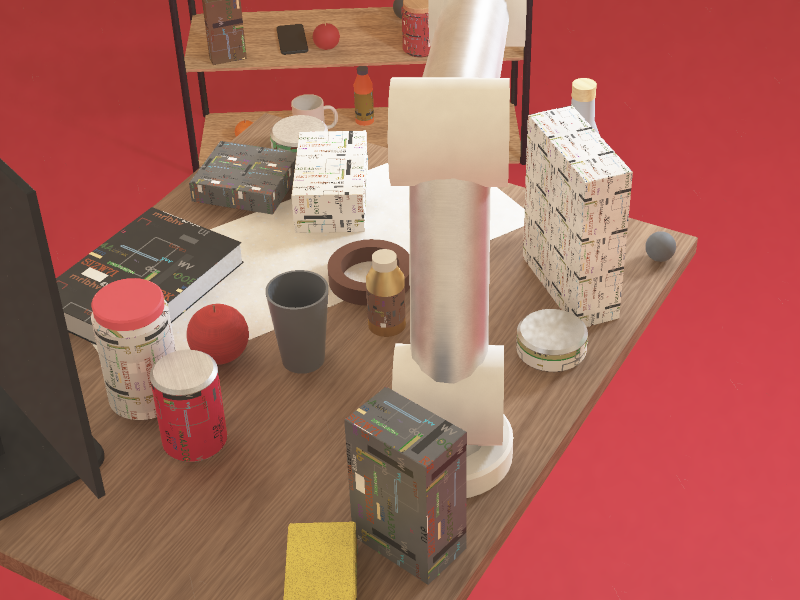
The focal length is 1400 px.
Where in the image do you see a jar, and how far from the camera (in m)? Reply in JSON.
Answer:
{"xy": [131, 342], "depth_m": 1.544}

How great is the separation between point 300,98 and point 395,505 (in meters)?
2.487

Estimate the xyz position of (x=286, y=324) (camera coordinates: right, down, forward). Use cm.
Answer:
(-13.2, 2.8, 162.6)

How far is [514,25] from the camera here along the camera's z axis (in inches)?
66.02

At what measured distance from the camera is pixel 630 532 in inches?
104.96

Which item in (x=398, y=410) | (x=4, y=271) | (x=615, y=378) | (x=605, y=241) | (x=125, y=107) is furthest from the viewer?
(x=125, y=107)

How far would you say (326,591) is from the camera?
1.375 meters

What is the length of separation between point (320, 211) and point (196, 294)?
0.691 feet

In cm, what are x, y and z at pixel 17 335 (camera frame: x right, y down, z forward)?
(-36.1, 3.3, 131.8)

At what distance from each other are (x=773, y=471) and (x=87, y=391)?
1.592 meters

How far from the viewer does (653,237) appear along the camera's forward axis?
181.5cm

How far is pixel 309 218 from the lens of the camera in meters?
1.888

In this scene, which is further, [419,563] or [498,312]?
[498,312]

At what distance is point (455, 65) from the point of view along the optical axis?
1435 mm

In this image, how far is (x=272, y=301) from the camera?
161.7cm

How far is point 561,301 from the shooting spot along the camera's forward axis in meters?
1.754

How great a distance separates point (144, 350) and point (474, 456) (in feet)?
1.261
